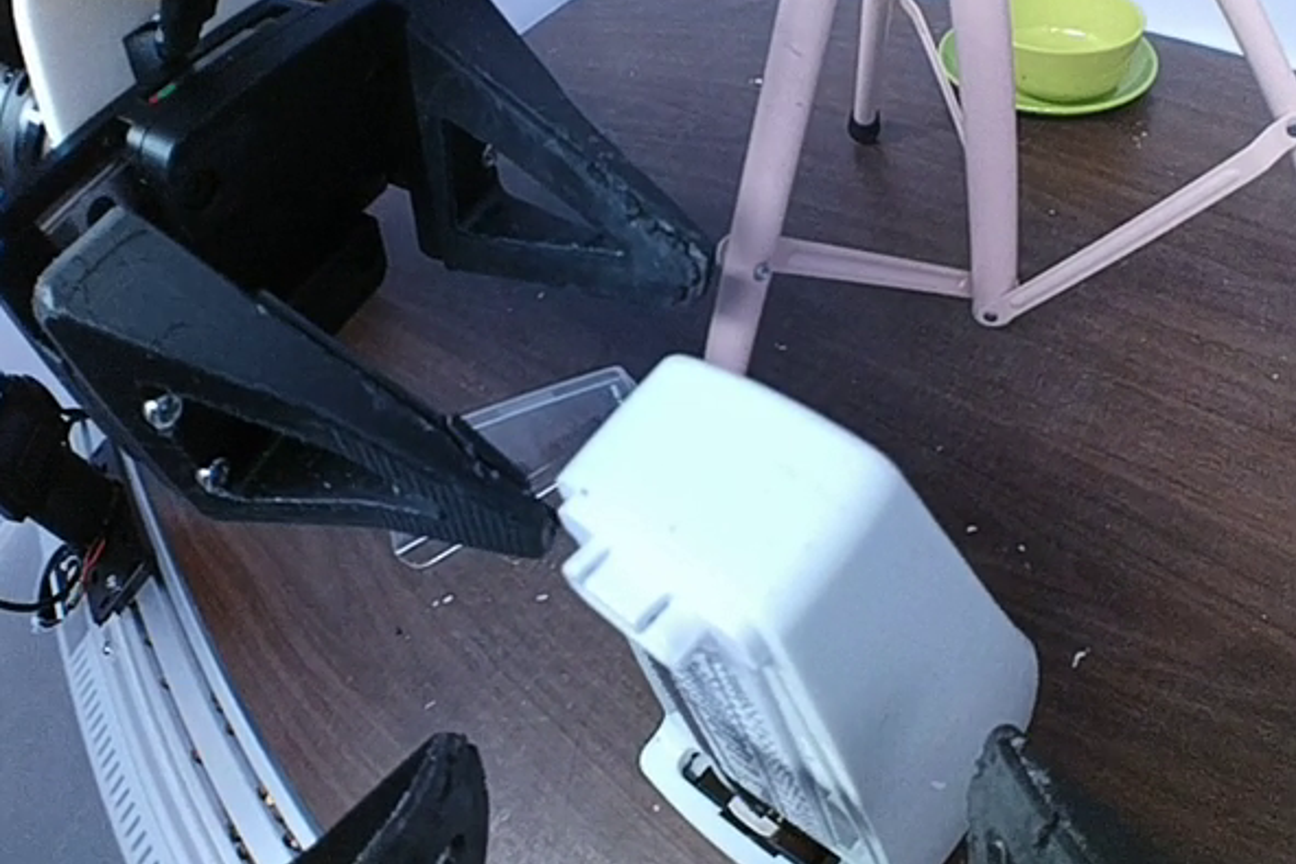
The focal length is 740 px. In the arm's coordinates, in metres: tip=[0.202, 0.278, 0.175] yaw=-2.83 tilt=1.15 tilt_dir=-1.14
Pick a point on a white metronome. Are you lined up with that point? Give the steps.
White metronome: pixel (828, 657)
Spot straight below the gripper: (820, 830)
Offset right in the picture ≈ 0.018 m
Offset up in the picture ≈ 0.011 m
Picture right, in the arm's axes = (cos(yaw), sin(yaw)) = (cos(-2.83), sin(-2.83)) = (-0.952, -0.307)
Picture up, in the arm's axes = (-sin(yaw), cos(yaw)) = (0.307, -0.952)
Move = offset right * picture right + offset up * picture up = 0.018 * (-0.952, -0.307) + 0.011 * (0.307, -0.952) = (-0.014, -0.016) m
Goal = tip + move = (0.202, 0.278) + (-0.014, -0.016) = (0.188, 0.262) m
Length of the move = sqrt((-0.014)^2 + (-0.016)^2) = 0.021 m
Lined up (within 0.02 m)? 0.021 >= 0.02, so no
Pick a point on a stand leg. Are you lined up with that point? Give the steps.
Stand leg: pixel (732, 340)
Spot straight below the gripper: (820, 830)
Offset right in the picture ≈ -0.007 m
Offset up in the picture ≈ 0.125 m
Picture right, in the arm's axes = (cos(yaw), sin(yaw)) = (cos(-2.83), sin(-2.83)) = (-0.952, -0.307)
Picture up, in the arm's axes = (-sin(yaw), cos(yaw)) = (0.307, -0.952)
Move = offset right * picture right + offset up * picture up = -0.007 * (-0.952, -0.307) + 0.125 * (0.307, -0.952) = (0.045, -0.117) m
Goal = tip + move = (0.202, 0.278) + (0.045, -0.117) = (0.247, 0.161) m
Length of the move = sqrt(0.045^2 + (-0.117)^2) = 0.125 m
Lined up (within 0.02 m)? 0.125 >= 0.02, so no
